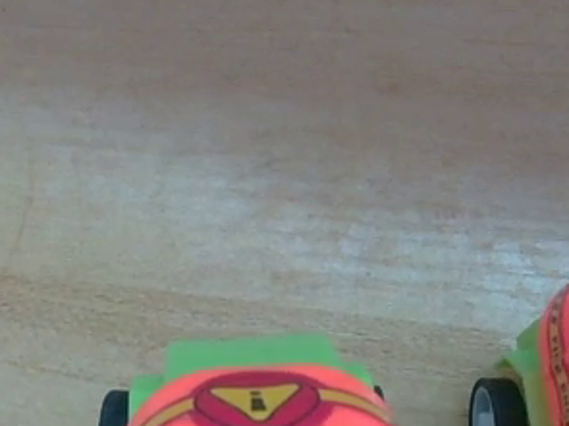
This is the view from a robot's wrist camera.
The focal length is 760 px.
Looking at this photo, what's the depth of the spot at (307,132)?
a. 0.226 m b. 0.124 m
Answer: b
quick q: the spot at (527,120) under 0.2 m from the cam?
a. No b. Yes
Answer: b
